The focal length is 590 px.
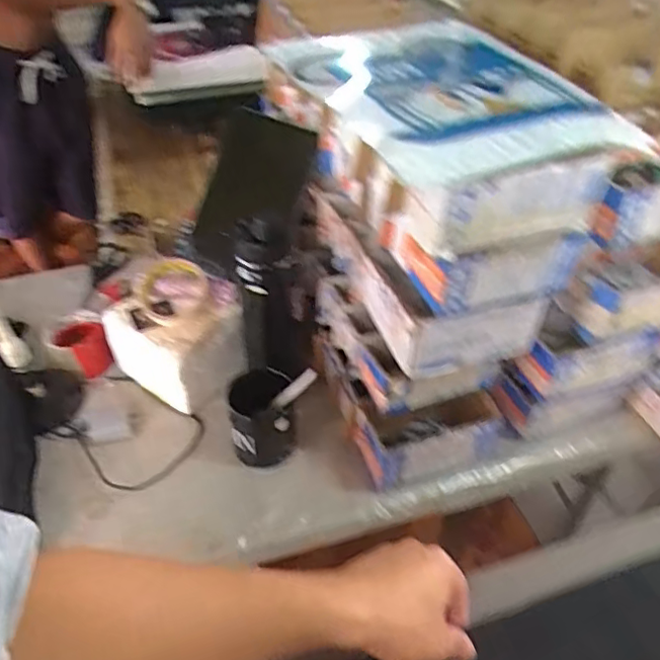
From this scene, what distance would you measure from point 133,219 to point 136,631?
1021mm

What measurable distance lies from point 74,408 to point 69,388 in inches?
1.49

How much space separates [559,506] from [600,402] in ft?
0.489

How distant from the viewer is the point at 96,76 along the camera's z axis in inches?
95.67

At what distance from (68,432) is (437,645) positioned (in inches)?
22.61

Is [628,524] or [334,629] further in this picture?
[628,524]

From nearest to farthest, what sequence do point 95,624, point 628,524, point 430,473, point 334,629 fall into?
point 95,624 → point 334,629 → point 628,524 → point 430,473

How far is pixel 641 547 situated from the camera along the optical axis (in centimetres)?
52.1

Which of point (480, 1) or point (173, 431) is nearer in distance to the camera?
point (173, 431)

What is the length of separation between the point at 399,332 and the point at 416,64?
0.308m

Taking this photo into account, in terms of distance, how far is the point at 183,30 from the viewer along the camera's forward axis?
175.7 centimetres

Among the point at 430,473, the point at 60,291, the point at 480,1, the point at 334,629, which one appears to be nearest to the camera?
the point at 334,629

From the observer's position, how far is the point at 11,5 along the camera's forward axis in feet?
5.327

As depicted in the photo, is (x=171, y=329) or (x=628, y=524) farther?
(x=171, y=329)

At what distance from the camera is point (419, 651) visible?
39.1 cm

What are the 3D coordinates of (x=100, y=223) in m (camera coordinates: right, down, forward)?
(-0.491, -0.229, 1.270)

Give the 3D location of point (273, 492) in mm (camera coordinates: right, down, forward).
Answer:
(-67, 194, 709)

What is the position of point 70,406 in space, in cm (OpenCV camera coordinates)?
(-35.6, 10.5, 81.1)

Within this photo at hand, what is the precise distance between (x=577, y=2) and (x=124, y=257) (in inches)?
33.76

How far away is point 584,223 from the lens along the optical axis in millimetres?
540

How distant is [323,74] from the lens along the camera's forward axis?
0.717 metres

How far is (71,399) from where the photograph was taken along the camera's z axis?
2.694 ft

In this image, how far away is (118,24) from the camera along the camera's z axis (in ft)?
6.080
